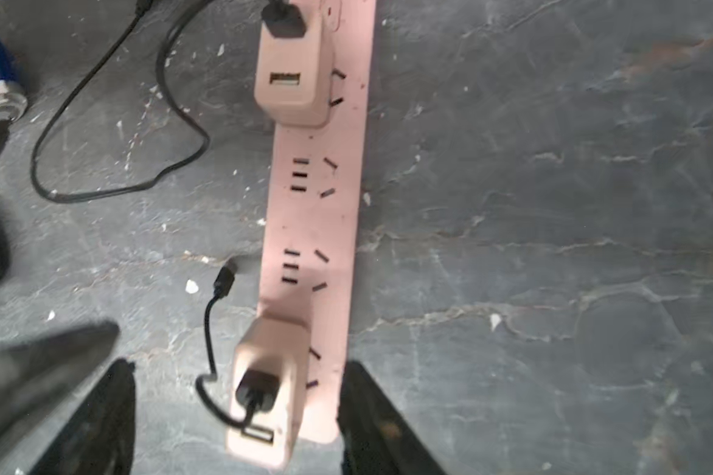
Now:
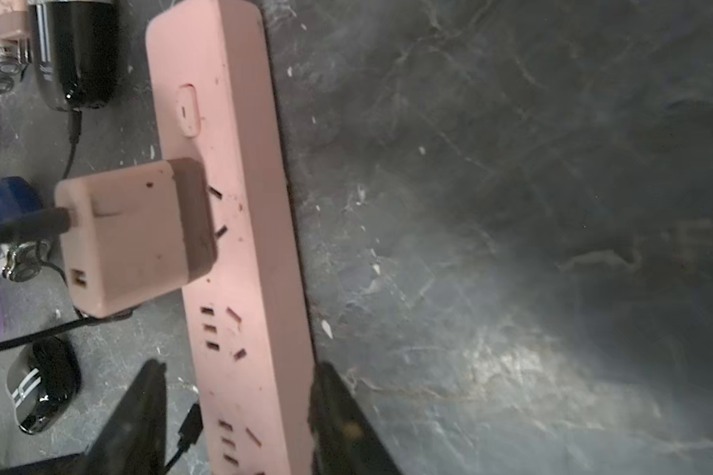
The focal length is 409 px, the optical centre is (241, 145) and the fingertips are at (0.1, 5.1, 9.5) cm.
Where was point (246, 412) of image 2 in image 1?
[321, 237]
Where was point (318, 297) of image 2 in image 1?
[366, 176]
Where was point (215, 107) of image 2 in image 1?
[358, 16]
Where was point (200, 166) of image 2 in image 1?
[332, 52]
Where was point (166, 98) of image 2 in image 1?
out of view
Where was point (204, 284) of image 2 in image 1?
[305, 140]
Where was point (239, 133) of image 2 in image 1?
[373, 39]
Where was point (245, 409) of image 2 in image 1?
[320, 235]
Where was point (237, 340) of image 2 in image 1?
[328, 182]
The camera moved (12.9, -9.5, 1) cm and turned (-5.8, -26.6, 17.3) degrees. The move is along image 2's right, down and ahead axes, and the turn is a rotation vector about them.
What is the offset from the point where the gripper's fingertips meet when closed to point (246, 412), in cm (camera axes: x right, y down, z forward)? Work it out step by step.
Match in image 1: (321, 237)
Lens distortion: small
With the camera's turn undone = (321, 237) rotated by (5.8, 26.6, -17.3) degrees = (576, 144)
Shift in x = 576 - 246 = 330 px
Pixels from centre = 576 - 241 = 335 px
Depth = (focal length * move right - pixels from centre * move ahead) / shift = (409 * 12.9 - 335 * 1) / 330 = (5276.1 - 335) / 330 = 4941.1 / 330 = 15.0 cm
Right of the camera ~ 0.2 cm
Down from the camera ~ 9.1 cm
Offset = (right, down, depth) - fingertips = (0.2, 9.1, 15.0) - (0.1, 5.1, 9.5) = (0.1, 4.0, 5.5) cm
Would closing now pinch that exact spot? no
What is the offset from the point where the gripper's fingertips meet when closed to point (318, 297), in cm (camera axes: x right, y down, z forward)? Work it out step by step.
Match in image 1: (366, 176)
Lens distortion: small
With the camera's turn undone = (366, 176) rotated by (5.8, 26.6, -17.3) degrees = (626, 51)
Shift in x = 626 - 318 = 308 px
Pixels from centre = 626 - 241 = 385 px
Depth = (focal length * move right - pixels from centre * move ahead) / shift = (409 * 12.9 - 385 * 1) / 308 = (5276.1 - 385) / 308 = 4891.1 / 308 = 15.9 cm
Right of the camera ~ 3.0 cm
Down from the camera ~ 5.5 cm
Offset = (right, down, depth) - fingertips = (3.0, 5.5, 15.9) - (0.1, 5.1, 9.5) = (2.9, 0.4, 6.4) cm
Would closing now pinch that exact spot? no
